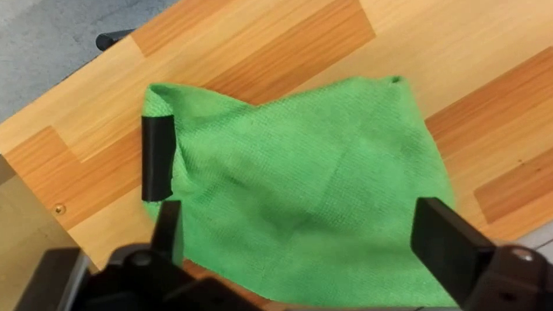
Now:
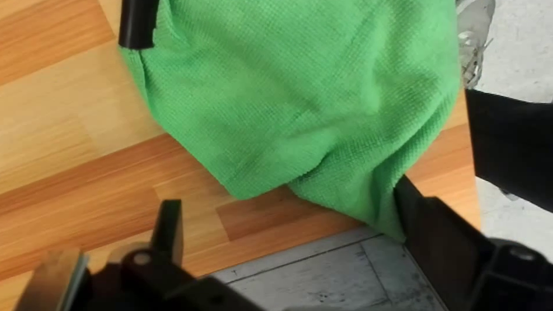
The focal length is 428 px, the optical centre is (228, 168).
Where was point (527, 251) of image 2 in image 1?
on the gripper
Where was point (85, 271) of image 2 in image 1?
on the gripper
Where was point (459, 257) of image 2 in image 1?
on the gripper
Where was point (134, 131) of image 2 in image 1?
hidden
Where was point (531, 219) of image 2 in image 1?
out of view
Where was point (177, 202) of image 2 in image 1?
on the gripper
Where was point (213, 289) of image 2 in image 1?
on the gripper
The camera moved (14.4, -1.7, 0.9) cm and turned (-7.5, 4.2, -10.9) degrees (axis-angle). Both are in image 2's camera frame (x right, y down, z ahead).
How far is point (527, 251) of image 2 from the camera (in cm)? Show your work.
Same point in image 1: it moves with the camera, so can't triangulate
Depth by eye ~ 11.6 cm
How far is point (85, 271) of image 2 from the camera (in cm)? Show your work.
Same point in image 1: it moves with the camera, so can't triangulate
Depth by eye ~ 10.9 cm
